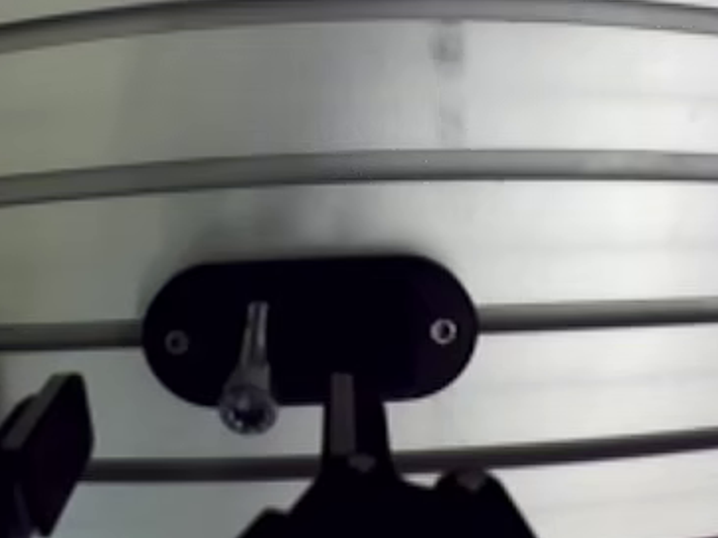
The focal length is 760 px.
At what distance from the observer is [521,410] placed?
0.251 m

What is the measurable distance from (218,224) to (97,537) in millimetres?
125

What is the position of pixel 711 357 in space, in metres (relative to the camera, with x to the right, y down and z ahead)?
(0.127, 0.030, 0.251)

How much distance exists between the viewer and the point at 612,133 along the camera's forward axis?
23.1 cm

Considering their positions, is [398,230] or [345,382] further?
[398,230]

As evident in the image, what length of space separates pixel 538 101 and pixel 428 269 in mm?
63

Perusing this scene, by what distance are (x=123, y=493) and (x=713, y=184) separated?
23.1 centimetres

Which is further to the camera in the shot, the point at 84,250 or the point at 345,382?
the point at 84,250

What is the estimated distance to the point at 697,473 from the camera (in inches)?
10.27

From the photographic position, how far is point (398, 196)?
0.233 m

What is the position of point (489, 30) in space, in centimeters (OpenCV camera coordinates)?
(4.0, -7.3, 22.3)

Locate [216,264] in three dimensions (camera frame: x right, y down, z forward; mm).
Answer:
(-44, -2, 231)

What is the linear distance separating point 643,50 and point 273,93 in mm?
118

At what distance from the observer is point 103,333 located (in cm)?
24.5

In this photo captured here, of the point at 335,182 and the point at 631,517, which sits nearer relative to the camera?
the point at 335,182

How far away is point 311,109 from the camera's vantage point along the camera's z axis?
226 mm

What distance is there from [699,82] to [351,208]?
124 millimetres

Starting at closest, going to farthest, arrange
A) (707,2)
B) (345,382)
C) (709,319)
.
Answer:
(345,382)
(707,2)
(709,319)

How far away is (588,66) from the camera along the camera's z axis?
0.742 ft

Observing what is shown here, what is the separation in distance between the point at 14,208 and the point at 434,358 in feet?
0.469

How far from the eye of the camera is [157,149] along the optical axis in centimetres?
22.6

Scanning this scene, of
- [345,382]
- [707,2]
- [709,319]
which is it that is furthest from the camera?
[709,319]

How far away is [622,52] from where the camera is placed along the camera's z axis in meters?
0.226
